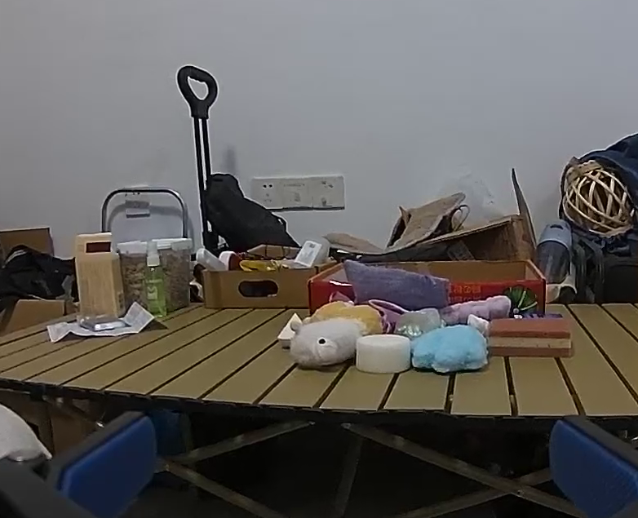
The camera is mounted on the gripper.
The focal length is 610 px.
Tell me the depth offset from the surface at 604,393 to the surface at 256,2. Reply in plain English.
Roughly 1120 mm.
Give me the range from the camera to the surface at 435,431. Reply in plain English.
It's about 591 mm away.
From where this photo was taken, how far away is the surface at 335,432? Reply in plain English.
Somewhere near 624 mm.
At what distance from the camera does the surface at 7,96 appear? Reply in plain English.
That's 1861 mm.
How far from the camera would you say the surface at 388,261 is? Reply in plain English.
It's 1065 mm away.
The surface at 370,161 — depth? Reply in plain English.
About 1599 mm from the camera.
